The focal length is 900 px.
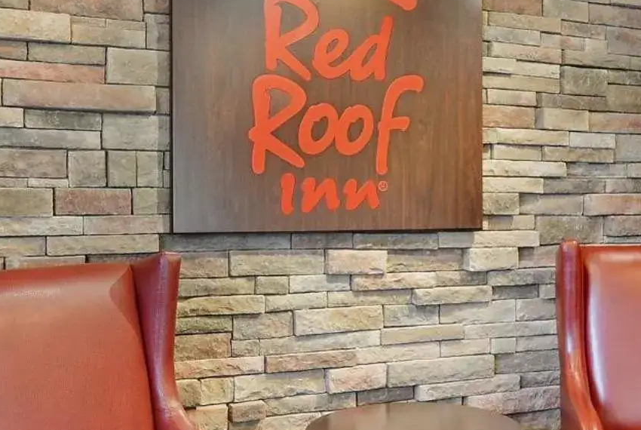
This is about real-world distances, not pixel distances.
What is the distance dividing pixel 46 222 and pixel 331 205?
862 mm

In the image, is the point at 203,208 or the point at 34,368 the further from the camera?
the point at 203,208

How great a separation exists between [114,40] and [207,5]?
290 millimetres

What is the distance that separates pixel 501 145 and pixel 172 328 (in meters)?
1.44

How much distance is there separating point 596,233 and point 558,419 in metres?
0.73

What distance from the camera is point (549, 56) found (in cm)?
331

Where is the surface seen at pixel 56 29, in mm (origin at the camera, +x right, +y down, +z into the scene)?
(-739, -518, 2660)

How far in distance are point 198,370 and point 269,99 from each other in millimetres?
865

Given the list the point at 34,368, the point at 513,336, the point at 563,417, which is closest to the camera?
the point at 34,368

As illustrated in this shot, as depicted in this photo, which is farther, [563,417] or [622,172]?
[622,172]

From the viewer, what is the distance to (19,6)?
2.63m

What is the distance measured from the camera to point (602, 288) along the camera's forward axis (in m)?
2.86

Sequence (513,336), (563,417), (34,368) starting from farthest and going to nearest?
(513,336)
(563,417)
(34,368)

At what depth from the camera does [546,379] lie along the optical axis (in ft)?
10.8

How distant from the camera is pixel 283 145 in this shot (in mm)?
2844

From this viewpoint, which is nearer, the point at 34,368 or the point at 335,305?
the point at 34,368

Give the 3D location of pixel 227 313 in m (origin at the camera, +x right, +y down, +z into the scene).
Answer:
(-0.29, 0.31, 2.83)

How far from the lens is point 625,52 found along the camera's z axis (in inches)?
136

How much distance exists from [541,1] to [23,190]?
1923 mm

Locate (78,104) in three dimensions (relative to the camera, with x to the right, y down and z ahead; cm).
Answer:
(-69, -31, 267)

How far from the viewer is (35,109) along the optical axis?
2.64 meters

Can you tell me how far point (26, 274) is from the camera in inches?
89.5

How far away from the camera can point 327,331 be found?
9.71 feet
